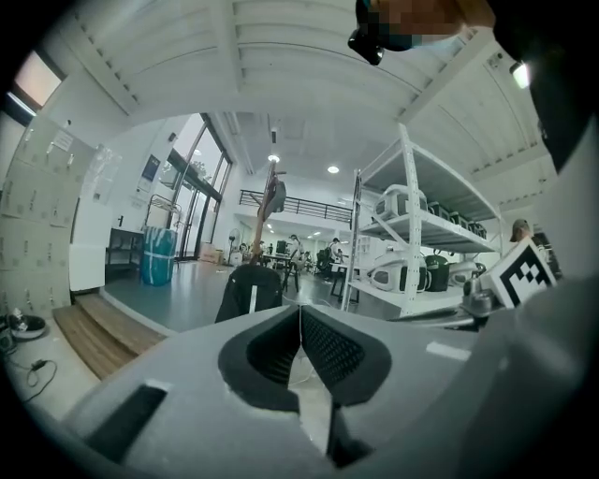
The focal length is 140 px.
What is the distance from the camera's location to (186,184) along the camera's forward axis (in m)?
3.299

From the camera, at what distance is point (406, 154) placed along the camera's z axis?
568mm

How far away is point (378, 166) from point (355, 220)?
449 mm

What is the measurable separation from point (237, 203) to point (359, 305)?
6.123 meters

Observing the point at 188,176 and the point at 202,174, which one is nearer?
the point at 188,176

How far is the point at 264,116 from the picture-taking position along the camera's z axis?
3.845m

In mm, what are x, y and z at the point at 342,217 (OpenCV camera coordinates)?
(2071, -944, 6667)

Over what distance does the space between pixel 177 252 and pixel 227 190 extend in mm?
3552

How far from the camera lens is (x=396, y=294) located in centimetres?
65.1

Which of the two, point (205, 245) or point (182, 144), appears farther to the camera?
point (205, 245)

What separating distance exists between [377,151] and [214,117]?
585.6 centimetres

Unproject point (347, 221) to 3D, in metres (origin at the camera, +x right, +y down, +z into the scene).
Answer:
(2.364, -0.769, 6.696)

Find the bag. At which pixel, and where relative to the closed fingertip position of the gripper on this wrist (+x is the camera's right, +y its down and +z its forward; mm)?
(248,290), offset (-253, 205, 526)

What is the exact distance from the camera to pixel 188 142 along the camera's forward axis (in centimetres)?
277.7

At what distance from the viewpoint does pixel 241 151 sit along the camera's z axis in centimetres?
515.6

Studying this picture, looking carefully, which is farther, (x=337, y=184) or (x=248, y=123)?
(x=337, y=184)

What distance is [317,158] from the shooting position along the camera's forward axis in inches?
225.84

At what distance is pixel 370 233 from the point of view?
1.103m
